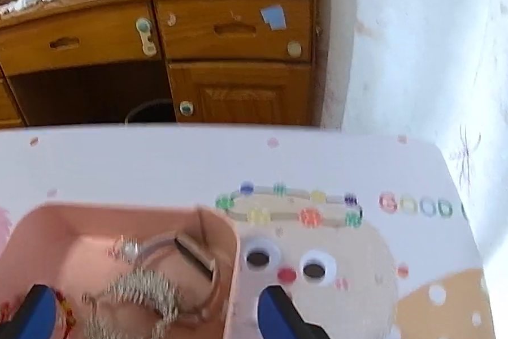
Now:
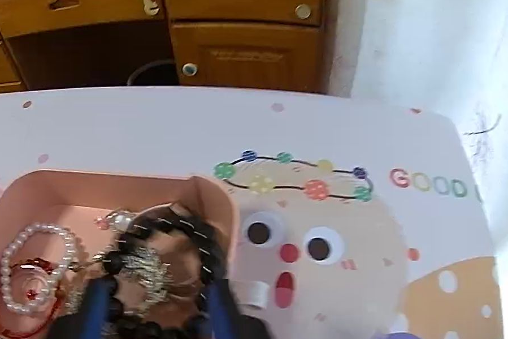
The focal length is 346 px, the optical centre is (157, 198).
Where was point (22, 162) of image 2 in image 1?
[31, 196]
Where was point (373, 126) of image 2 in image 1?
[362, 156]
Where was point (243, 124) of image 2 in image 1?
[241, 159]
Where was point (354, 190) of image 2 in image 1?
[345, 216]
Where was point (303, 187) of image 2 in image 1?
[298, 215]
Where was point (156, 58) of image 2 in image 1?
[153, 97]
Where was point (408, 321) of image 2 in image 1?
[401, 332]
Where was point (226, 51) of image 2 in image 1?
[221, 90]
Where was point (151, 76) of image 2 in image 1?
[149, 114]
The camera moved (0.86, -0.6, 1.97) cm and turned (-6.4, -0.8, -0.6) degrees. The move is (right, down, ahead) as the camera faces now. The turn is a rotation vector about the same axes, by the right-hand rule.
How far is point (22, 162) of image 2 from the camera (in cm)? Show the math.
Same point in image 1: (31, 196)
Lens distortion: too large to triangulate
Estimated depth ≈ 33.3 cm
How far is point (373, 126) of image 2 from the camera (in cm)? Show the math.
Same point in image 1: (362, 156)
Lens distortion: too large to triangulate
Estimated depth ≈ 27.3 cm
